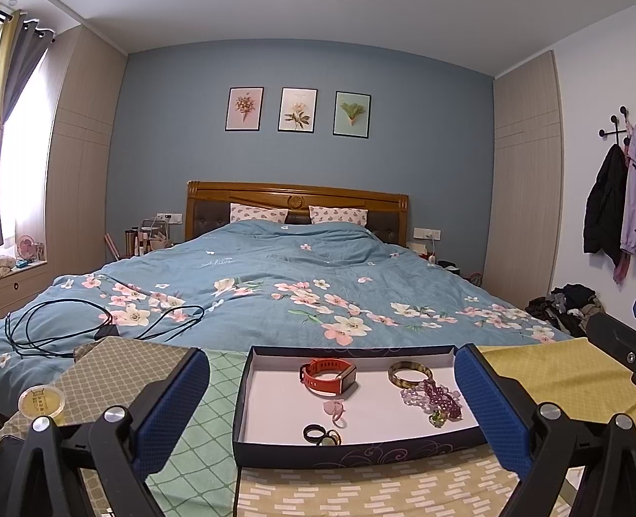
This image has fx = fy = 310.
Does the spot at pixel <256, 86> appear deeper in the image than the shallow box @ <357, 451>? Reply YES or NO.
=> YES.
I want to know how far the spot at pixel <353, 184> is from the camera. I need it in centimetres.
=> 244.5 centimetres.
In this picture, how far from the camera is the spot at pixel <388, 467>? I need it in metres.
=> 0.222 metres.
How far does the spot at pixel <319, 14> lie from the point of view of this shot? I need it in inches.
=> 70.5 inches.
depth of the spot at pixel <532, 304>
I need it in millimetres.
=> 1607 millimetres.
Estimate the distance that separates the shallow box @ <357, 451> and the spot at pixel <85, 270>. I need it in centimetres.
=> 284.0 centimetres.
